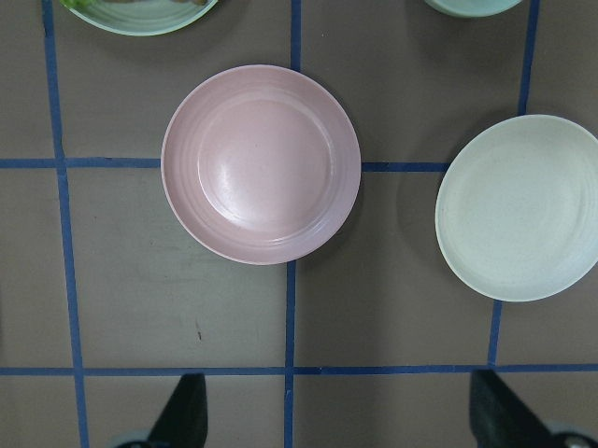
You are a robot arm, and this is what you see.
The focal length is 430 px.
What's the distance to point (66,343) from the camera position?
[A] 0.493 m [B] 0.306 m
[A]

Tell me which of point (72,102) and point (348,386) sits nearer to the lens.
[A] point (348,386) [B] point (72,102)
[B]

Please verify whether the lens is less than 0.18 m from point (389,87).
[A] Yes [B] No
[B]

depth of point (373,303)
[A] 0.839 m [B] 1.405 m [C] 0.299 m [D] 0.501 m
[D]

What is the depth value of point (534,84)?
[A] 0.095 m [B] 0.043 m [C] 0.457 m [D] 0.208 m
[C]

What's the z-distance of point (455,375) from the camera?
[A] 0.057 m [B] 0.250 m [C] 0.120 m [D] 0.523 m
[D]

